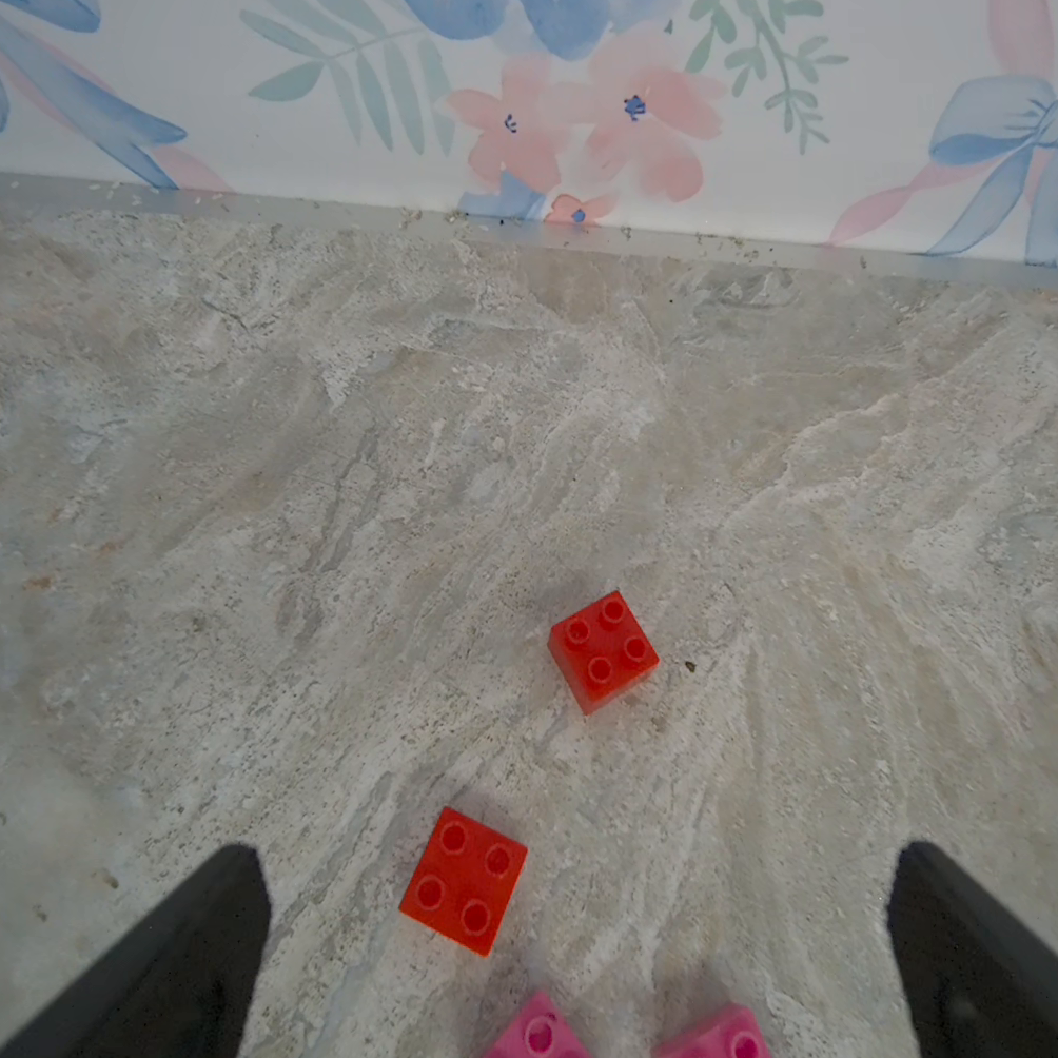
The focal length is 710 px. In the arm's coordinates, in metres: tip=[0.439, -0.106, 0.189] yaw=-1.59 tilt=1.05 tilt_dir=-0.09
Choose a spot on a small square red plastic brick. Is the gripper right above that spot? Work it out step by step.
Small square red plastic brick: at (465, 880)
Spot straight below the gripper: (520, 926)
Error right in the image ≈ -0.019 m
Error up in the image ≈ 0.011 m
Image right, in the arm's axes = (cos(yaw), sin(yaw)) = (cos(-1.59), sin(-1.59)) = (-0.019, -1.000)
Image up, in the arm's axes = (-sin(yaw), cos(yaw)) = (1.000, -0.019)
Move = error right × image right + error up × image up = -0.019 × (-0.019, -1.000) + 0.011 × (1.000, -0.019) = (0.011, 0.019) m
New position = tip + move = (0.439, -0.106) + (0.011, 0.019) = (0.450, -0.087) m
Distance to move = √(0.011² + 0.019²) = 0.022 m
Lined up (within 0.02 m)? 0.022 ≥ 0.02, so no
